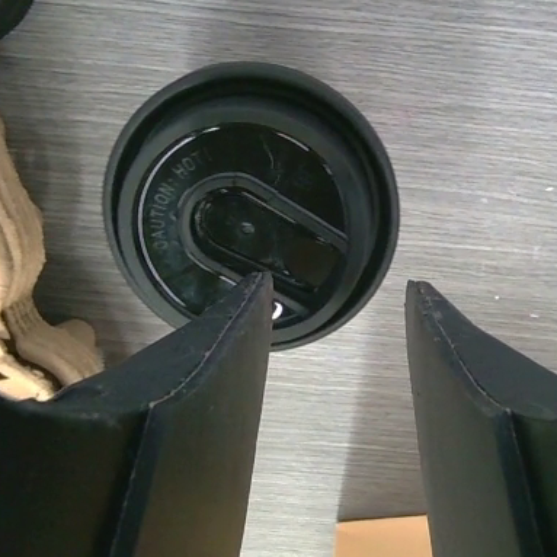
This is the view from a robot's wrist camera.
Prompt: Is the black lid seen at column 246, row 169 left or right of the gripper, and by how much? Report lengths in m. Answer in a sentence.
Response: In the left-right direction, the black lid seen at column 246, row 169 is displaced from the claw by 0.024 m to the left.

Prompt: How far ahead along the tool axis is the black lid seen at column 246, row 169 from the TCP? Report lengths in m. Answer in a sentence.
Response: Projected onto the approach axis, the distance from the fingertips to the black lid seen at column 246, row 169 comes to 0.029 m.

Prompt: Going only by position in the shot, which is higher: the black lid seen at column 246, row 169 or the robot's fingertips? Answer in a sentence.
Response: In the shot, the black lid seen at column 246, row 169 appears higher than the robot's fingertips.

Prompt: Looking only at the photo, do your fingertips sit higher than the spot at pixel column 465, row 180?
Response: No.

